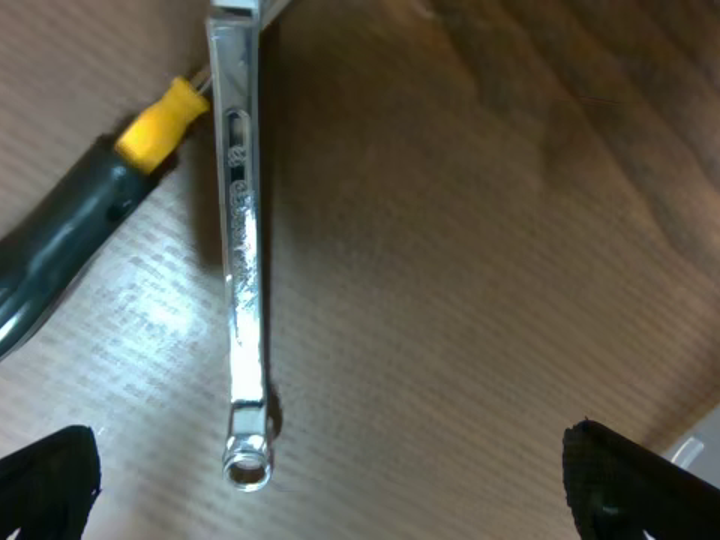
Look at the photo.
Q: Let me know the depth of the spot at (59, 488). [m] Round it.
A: approximately 0.08 meters
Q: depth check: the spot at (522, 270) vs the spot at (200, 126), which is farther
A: the spot at (522, 270)
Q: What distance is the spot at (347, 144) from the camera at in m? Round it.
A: approximately 0.14 meters
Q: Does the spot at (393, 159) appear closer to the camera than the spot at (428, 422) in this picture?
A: yes
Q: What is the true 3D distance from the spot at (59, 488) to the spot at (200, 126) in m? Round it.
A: approximately 0.09 meters
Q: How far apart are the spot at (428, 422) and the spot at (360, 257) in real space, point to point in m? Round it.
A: approximately 0.07 meters
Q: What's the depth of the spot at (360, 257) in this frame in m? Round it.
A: approximately 0.15 meters
